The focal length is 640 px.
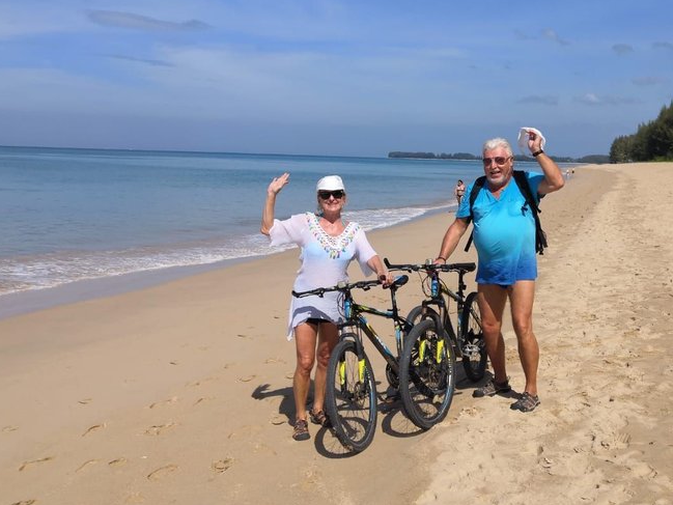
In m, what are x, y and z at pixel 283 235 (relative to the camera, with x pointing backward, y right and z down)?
(-4.40, -0.35, -0.11)

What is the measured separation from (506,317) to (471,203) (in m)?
3.42

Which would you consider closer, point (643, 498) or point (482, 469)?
point (643, 498)

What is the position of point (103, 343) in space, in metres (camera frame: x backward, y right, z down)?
(-7.35, -2.54, 1.01)

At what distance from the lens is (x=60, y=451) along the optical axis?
15.2 feet

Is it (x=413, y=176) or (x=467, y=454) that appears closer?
(x=467, y=454)

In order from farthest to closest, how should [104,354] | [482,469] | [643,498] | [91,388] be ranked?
[104,354] > [91,388] > [482,469] > [643,498]

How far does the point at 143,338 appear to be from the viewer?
24.6 ft

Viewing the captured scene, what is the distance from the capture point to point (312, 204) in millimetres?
30193

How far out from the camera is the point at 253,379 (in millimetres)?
5988

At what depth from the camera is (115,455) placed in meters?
4.53

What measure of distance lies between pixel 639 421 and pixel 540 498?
120 centimetres

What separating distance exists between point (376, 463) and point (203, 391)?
2.08 m

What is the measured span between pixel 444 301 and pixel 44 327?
546 centimetres

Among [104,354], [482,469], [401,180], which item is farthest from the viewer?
[401,180]

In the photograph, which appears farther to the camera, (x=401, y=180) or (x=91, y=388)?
(x=401, y=180)

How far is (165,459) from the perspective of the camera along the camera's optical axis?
4.43 m

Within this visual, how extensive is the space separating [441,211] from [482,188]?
24436 mm

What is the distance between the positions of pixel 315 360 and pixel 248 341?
100 inches

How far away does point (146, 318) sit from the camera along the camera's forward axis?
27.8 feet

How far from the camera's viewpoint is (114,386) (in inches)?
234

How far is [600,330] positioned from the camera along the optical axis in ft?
21.1

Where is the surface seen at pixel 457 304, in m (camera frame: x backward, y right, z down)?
(-5.28, 1.02, 0.43)
